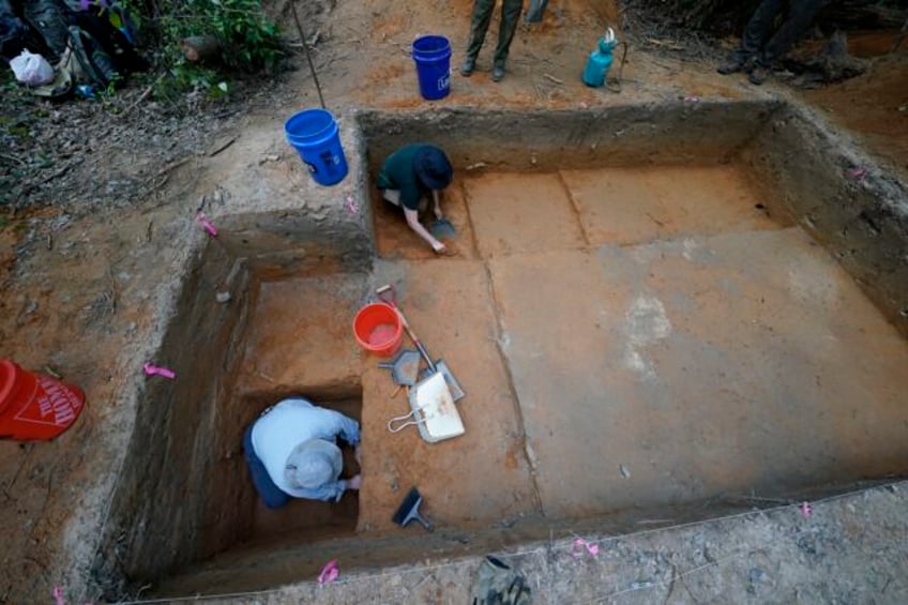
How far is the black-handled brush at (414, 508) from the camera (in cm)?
206.6
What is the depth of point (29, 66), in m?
3.016
